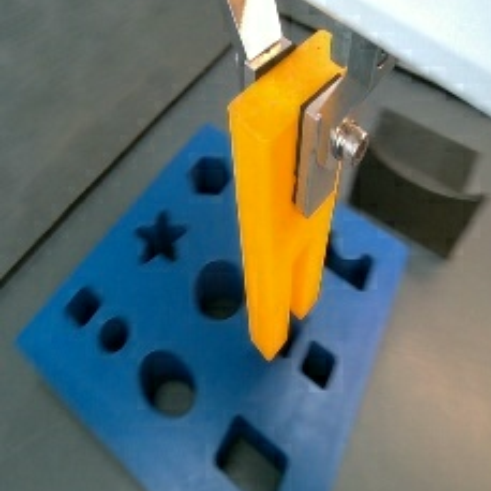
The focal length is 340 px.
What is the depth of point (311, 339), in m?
0.256
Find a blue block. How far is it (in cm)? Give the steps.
Pixel: (146, 344)
Edge pixels: (113, 227), (348, 433)
Size in the image = sqrt((348 - 113)**2 + (433 - 227)**2) = 313 px
True size ~ 22.7 cm
Depth = focal length * true size / size in the image = 340 * 22.7 / 313 = 24.7 cm
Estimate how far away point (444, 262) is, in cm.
35.5
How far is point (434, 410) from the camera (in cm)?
28.4
